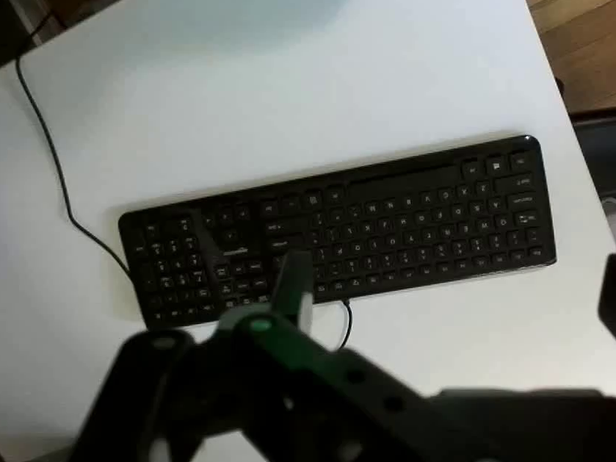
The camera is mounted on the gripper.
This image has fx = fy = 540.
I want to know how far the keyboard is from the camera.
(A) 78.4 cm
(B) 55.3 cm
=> B
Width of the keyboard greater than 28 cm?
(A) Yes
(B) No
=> B
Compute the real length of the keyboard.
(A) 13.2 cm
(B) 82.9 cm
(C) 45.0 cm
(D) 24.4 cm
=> C
